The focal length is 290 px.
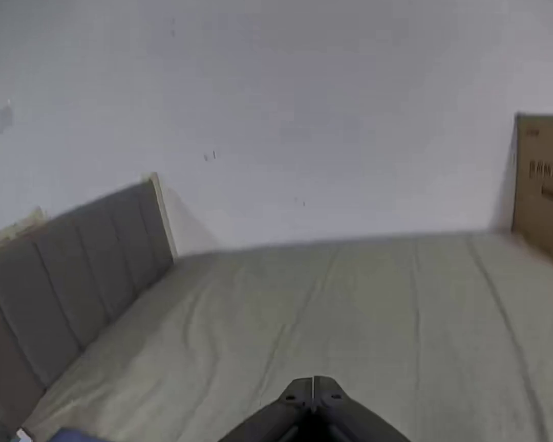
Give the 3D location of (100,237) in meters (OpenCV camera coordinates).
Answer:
(-0.550, 0.035, 0.809)

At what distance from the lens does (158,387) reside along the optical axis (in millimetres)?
494

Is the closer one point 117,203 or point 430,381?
point 430,381

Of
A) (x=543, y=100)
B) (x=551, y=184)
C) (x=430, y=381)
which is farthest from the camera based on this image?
(x=543, y=100)

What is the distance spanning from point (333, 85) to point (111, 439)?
1181 mm

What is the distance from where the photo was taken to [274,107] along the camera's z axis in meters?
1.045

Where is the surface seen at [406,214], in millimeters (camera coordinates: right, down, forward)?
(507, -37, 1067)

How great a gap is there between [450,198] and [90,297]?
1.300 meters

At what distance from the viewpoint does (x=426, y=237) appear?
3.357ft

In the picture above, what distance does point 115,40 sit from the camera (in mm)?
1047

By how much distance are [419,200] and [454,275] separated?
409mm

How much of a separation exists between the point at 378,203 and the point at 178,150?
827 mm

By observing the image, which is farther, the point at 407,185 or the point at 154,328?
the point at 407,185

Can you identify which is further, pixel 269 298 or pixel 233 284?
pixel 233 284

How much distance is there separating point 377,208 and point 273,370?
777 millimetres

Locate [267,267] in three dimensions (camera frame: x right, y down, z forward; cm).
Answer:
(-3.3, 15.7, 98.7)

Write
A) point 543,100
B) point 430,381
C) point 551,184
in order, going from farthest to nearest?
1. point 543,100
2. point 551,184
3. point 430,381

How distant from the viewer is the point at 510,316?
0.488 metres

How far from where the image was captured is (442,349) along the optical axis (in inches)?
18.10

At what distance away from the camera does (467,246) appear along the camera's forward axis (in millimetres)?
879

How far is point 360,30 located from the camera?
906mm

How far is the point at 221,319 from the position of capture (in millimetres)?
707

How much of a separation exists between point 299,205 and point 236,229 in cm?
27.8
